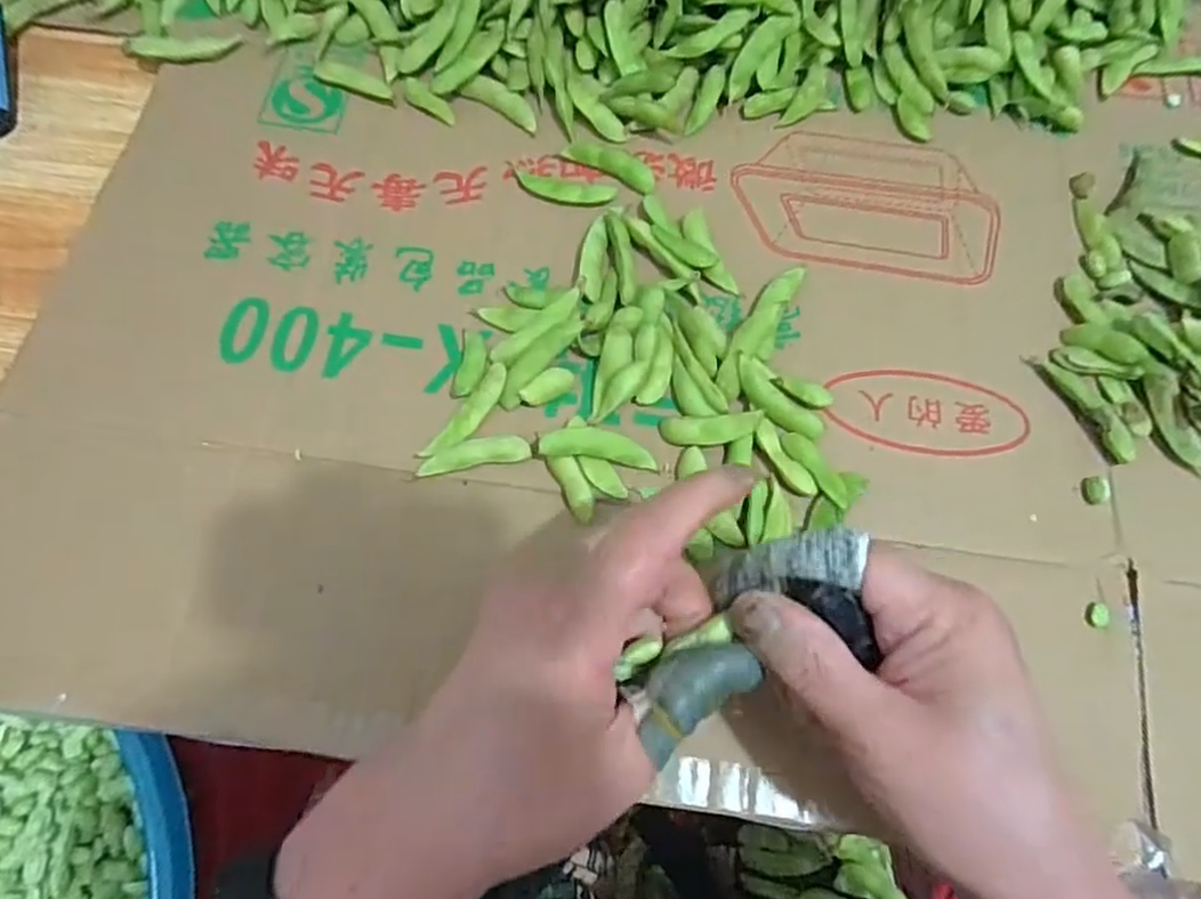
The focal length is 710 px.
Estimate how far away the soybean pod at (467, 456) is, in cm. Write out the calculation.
Edge pixels: (419, 466), (531, 448)
Actual size ≈ 5.0 cm
Size in the image = sqrt((531 - 419)^2 + (466 - 448)^2) = 113 px
Distance from the camera = focal length * actual size / size in the image = 710 * 5.0 / 113 = 31.4 cm
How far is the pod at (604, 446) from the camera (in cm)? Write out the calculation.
Edge pixels: (537, 443), (656, 460)
Actual size ≈ 5.3 cm
Size in the image = sqrt((656 - 537)^2 + (460 - 443)^2) = 120 px
Distance from the camera = focal length * actual size / size in the image = 710 * 5.3 / 120 = 31.4 cm
